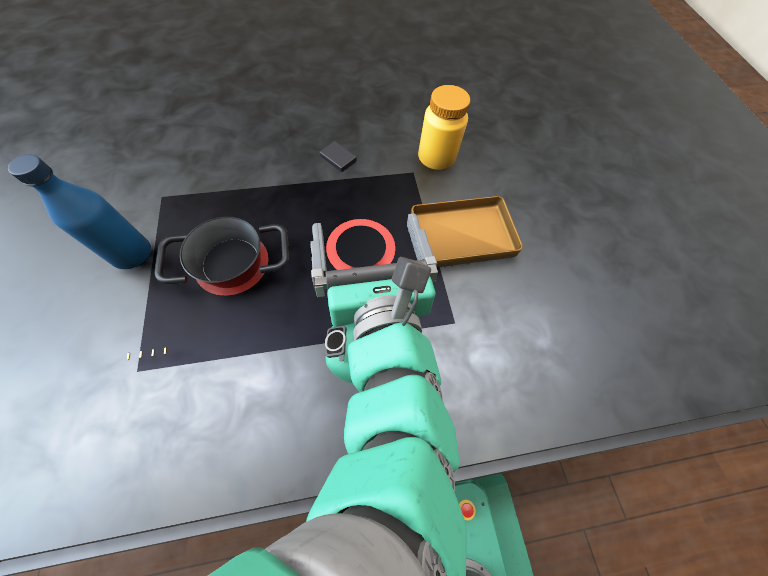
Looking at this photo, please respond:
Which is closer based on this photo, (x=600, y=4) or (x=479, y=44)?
(x=479, y=44)

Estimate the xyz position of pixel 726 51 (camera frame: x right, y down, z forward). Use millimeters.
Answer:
(2443, -1687, 2381)

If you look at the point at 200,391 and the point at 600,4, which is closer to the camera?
the point at 200,391

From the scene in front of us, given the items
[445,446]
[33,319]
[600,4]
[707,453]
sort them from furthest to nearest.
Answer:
[707,453] → [600,4] → [33,319] → [445,446]

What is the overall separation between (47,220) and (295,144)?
16.37 inches

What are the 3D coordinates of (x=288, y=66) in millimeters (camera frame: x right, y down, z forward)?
(-209, -484, 730)

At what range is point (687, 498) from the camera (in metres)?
1.155

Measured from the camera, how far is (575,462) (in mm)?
1188

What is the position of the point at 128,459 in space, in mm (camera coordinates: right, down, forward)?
(-303, 203, 396)

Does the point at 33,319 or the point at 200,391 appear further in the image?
the point at 33,319

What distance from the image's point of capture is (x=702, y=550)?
3.583 feet

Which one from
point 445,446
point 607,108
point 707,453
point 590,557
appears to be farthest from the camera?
point 707,453

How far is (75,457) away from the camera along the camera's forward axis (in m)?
0.394

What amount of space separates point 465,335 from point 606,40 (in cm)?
88.4

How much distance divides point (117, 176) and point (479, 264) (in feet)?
2.082

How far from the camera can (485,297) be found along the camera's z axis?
509mm

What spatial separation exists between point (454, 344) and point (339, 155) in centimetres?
39.1

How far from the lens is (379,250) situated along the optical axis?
0.529 m

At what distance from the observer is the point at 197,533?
0.408 m

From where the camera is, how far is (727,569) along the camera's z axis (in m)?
1.073

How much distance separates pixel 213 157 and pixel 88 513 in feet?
1.778

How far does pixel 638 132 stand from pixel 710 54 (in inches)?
109.32

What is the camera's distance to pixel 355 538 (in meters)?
0.146
